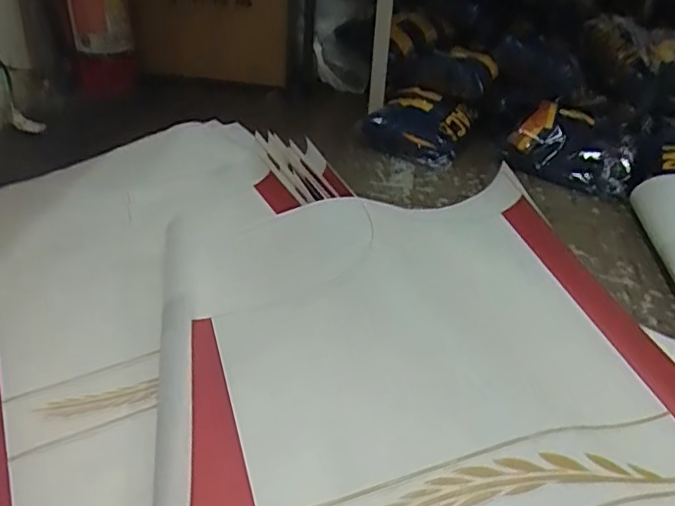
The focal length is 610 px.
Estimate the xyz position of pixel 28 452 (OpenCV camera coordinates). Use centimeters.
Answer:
(-30.9, 20.0, 60.8)

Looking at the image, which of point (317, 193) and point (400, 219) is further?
point (317, 193)

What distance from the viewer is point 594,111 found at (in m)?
1.184

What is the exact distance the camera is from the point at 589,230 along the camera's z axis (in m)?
1.023

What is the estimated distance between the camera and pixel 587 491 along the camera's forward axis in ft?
1.840

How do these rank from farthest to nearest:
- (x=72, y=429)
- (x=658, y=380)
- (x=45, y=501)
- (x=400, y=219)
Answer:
1. (x=400, y=219)
2. (x=658, y=380)
3. (x=72, y=429)
4. (x=45, y=501)

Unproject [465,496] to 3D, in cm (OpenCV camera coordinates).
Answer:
(11.9, 22.7, 56.6)

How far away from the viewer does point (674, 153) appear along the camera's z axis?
104.4cm

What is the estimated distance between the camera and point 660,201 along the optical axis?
96.1cm

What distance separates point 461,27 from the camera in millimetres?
1269

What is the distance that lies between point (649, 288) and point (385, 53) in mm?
643

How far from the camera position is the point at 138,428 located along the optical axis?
0.626 meters

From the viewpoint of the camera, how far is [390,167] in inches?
44.58

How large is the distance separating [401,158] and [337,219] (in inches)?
13.53

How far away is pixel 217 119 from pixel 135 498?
78.7 cm

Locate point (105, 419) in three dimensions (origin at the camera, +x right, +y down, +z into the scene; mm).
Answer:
(-244, 175, 639)

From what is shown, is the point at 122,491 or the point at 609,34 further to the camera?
the point at 609,34

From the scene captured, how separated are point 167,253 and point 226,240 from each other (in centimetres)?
8.7

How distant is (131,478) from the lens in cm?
58.1

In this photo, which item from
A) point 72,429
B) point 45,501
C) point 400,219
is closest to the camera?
point 45,501

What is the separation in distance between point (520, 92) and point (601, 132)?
0.173 metres

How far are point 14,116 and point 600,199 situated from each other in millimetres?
1178
